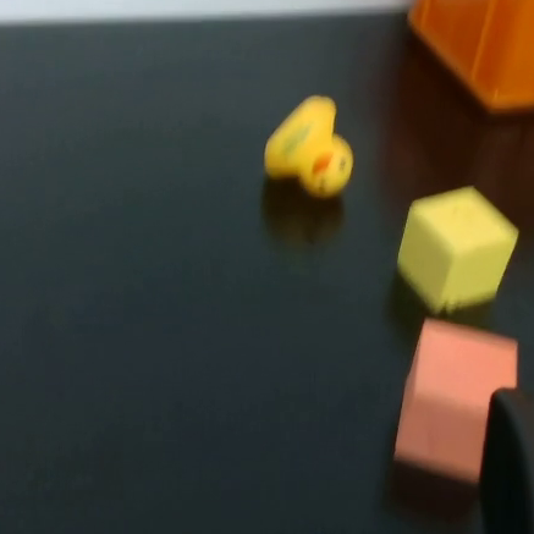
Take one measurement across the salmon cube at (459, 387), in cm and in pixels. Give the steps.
Physical size ≈ 5.8 cm
Edges: (434, 473), (477, 330)
Apparent size = √((477 − 434)² + (473 − 330)²) = 149 px
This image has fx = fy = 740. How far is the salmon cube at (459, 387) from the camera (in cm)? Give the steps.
Distance from the camera = focal length × physical size / apparent size = 740 × 5.8 / 149 = 28.8 cm
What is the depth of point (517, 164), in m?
0.457
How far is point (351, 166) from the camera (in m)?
0.411
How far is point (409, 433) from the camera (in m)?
0.284
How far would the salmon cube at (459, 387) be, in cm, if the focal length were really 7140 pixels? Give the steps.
Distance from the camera = focal length × physical size / apparent size = 7140 × 5.8 / 149 = 277.9 cm
